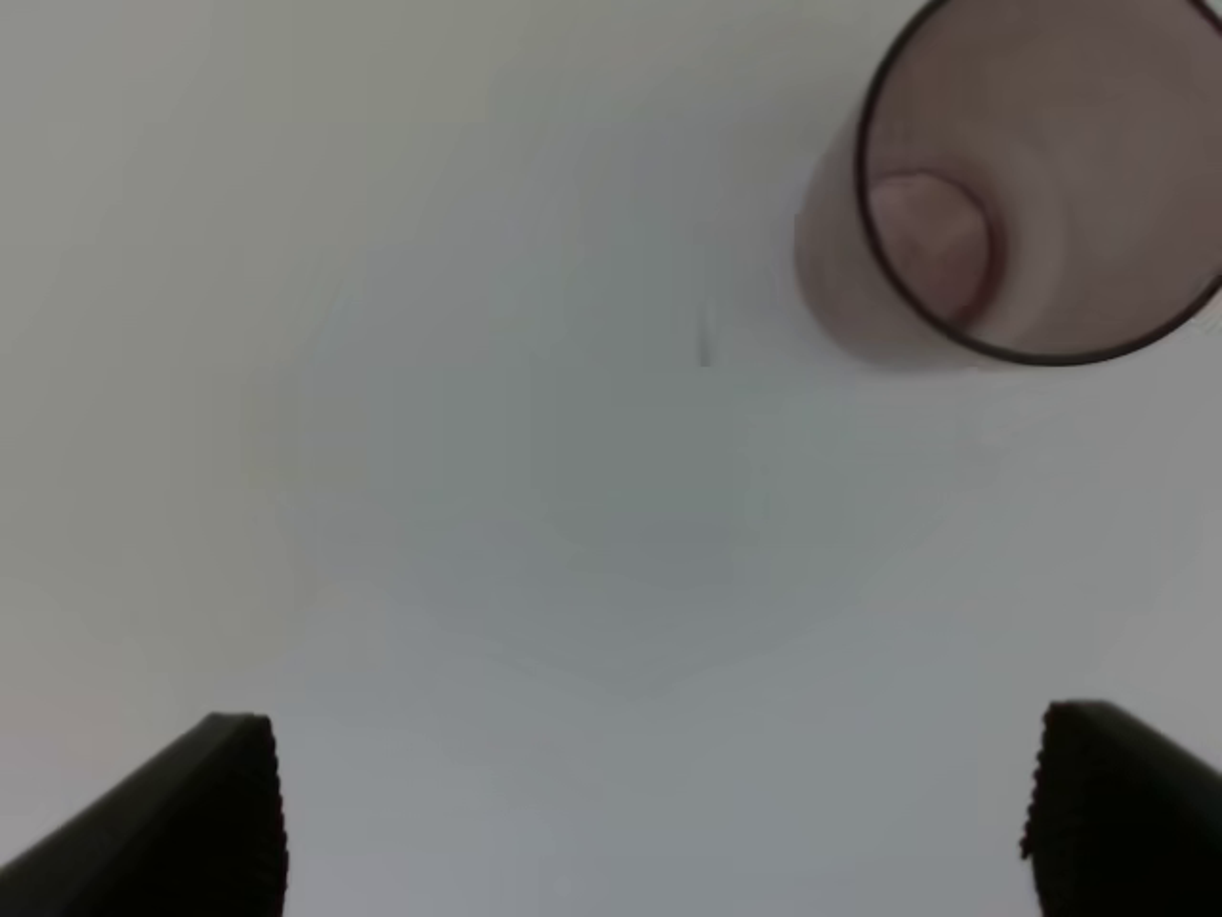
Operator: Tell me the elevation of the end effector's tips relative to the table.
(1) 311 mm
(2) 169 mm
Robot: (2)
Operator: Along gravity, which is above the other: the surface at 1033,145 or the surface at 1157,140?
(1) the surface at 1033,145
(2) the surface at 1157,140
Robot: (2)
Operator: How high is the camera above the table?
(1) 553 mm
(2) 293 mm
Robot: (2)
